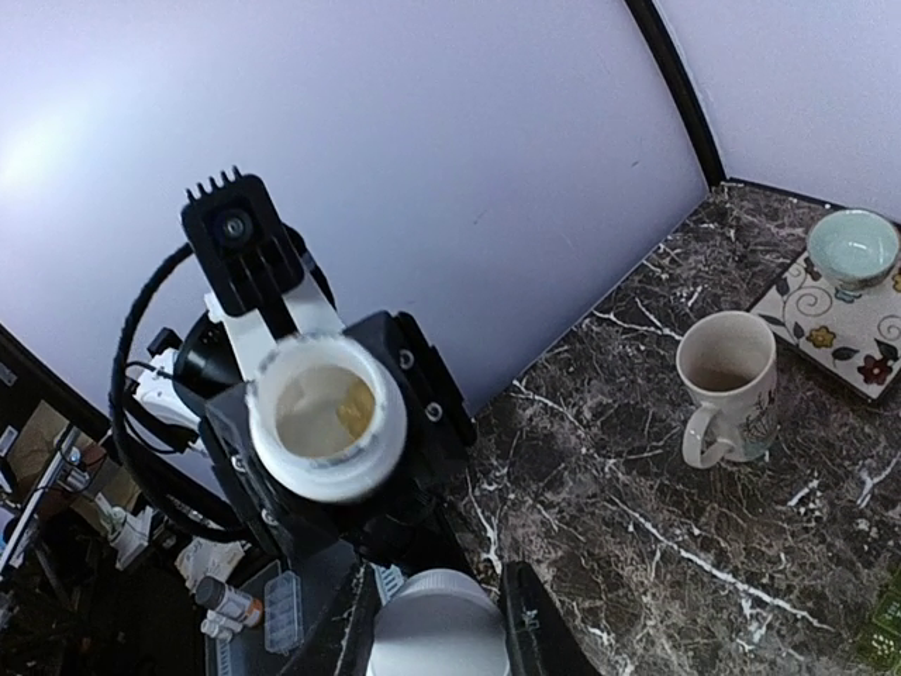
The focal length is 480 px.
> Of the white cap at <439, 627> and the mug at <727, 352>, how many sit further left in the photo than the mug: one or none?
one
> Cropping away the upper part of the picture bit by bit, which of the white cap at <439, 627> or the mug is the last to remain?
the white cap
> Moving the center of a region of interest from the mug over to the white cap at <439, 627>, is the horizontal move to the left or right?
left
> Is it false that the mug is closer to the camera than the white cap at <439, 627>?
yes
